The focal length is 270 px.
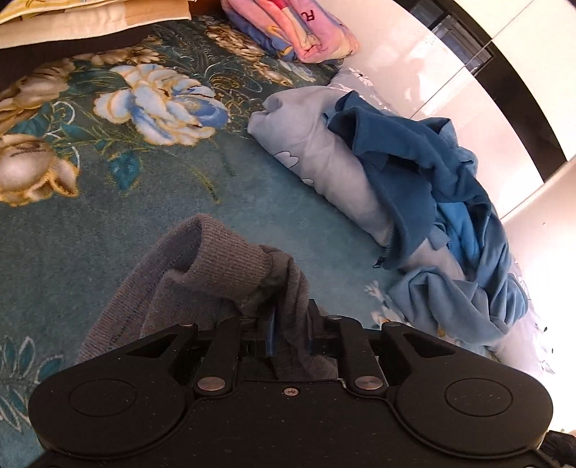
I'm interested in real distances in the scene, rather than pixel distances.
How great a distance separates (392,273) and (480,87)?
1.561 metres

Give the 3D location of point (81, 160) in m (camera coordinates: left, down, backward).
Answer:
(0.191, -0.071, -0.179)

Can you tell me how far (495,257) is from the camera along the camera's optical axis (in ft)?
1.135

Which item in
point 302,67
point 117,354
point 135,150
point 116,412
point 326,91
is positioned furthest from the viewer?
point 302,67

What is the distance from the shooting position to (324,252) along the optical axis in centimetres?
29.9

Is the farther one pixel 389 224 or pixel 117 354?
pixel 389 224

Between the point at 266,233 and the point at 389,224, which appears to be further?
the point at 389,224

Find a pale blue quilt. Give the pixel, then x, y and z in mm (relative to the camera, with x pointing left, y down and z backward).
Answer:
[317, 144], at (-29, -114, -306)

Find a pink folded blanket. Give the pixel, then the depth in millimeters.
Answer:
[295, 29], 616 millimeters

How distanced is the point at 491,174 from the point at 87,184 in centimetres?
199.8

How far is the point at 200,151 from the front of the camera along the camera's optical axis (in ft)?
0.903

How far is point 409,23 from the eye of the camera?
1031mm

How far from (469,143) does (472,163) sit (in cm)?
141.0

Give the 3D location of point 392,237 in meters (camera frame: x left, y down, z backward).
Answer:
(-0.122, -0.003, -0.312)

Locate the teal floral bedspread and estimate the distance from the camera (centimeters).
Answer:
(108, 172), 19.3 centimeters

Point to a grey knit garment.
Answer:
(201, 266)

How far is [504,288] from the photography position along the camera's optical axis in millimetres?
339

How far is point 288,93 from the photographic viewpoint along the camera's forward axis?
0.340 m

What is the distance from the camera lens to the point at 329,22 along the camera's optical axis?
2.044 ft

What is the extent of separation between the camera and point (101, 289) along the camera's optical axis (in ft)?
0.471

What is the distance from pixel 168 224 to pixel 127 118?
0.490 feet
